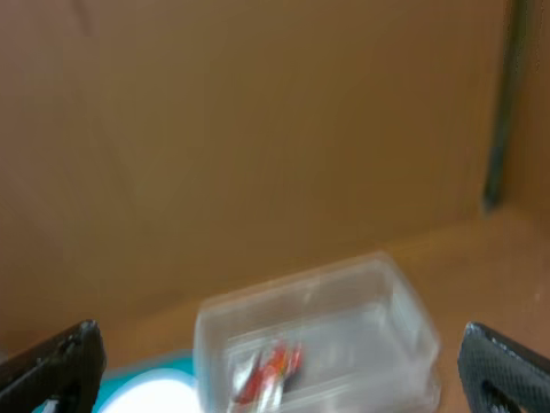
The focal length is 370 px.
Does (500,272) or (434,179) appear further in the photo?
(434,179)

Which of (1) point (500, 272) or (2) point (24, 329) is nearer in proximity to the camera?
(1) point (500, 272)

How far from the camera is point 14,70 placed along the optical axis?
493 millimetres

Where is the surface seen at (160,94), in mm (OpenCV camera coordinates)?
(-167, -164, 547)

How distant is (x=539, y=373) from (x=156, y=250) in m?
0.68

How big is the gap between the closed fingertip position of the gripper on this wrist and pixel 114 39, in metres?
0.53

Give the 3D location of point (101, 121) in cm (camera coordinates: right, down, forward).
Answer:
(-25.6, -12.6, 55.0)

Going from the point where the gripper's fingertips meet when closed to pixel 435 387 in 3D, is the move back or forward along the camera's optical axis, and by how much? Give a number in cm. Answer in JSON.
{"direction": "forward", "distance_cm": 41.7}

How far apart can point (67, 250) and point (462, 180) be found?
0.77 metres

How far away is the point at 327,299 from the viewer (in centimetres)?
63.1

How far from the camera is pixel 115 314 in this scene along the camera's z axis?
752 millimetres

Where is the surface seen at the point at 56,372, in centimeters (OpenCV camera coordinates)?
(-4.5, 3.4, 7.7)

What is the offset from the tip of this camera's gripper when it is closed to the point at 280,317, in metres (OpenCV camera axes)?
(0.008, 0.154, 0.539)

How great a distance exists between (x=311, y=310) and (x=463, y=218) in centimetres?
41.1

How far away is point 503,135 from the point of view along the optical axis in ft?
2.36

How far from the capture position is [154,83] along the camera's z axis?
1.763 ft

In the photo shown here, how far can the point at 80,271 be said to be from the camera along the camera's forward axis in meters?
0.68

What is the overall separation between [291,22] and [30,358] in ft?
1.80

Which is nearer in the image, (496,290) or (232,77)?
(232,77)

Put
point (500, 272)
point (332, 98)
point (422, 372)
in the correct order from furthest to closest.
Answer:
point (500, 272) > point (332, 98) > point (422, 372)

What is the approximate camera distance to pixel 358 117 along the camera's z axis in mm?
631

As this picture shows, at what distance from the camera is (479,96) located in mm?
659

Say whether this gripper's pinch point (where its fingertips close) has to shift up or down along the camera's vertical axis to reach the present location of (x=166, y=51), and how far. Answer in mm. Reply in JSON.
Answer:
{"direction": "up", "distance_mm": 251}

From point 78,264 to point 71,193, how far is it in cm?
14.7

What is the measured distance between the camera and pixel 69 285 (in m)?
0.69

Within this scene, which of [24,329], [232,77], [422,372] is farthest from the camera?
[24,329]

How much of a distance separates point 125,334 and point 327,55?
63.6 centimetres
